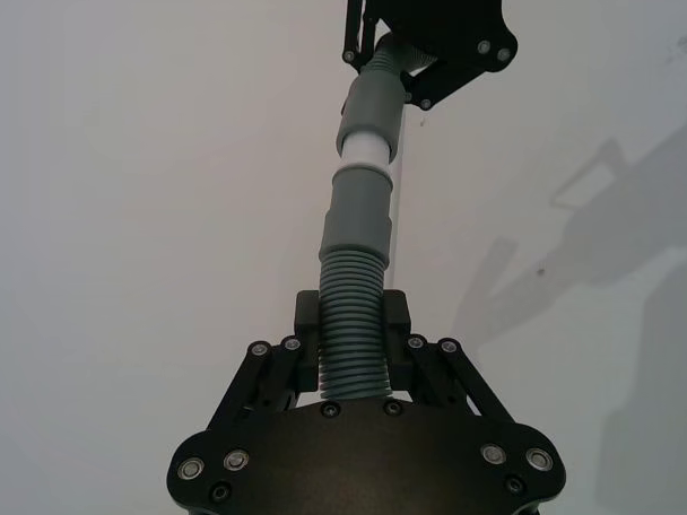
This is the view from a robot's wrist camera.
Operator: Check whether the distance from the camera to the point at (x=654, y=329) is below 30 centimetres.
(A) No (B) Yes
Robot: B
Operator: Check whether the distance from the camera to the point at (x=220, y=237) is below 94 centimetres.
(A) No (B) Yes
Robot: B
Operator: Check whether the distance from the camera to the point at (x=99, y=239) is below 10 centimetres.
(A) No (B) Yes
Robot: A
